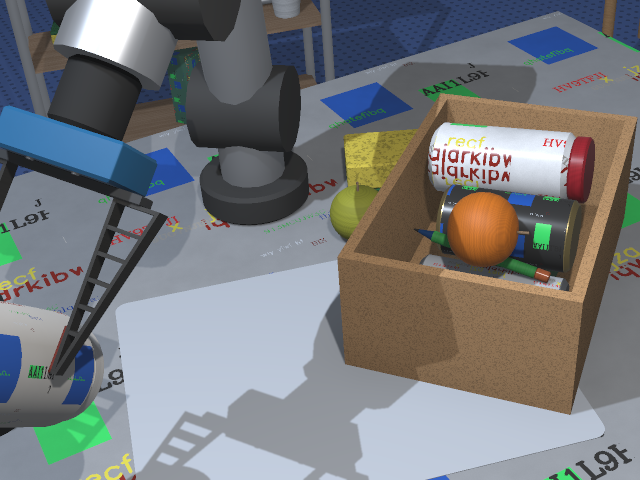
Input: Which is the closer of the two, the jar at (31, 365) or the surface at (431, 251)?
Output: the jar at (31, 365)
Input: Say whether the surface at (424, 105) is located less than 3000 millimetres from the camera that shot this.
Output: yes
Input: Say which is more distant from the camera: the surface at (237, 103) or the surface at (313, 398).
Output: the surface at (237, 103)
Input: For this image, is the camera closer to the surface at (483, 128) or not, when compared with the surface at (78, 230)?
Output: yes
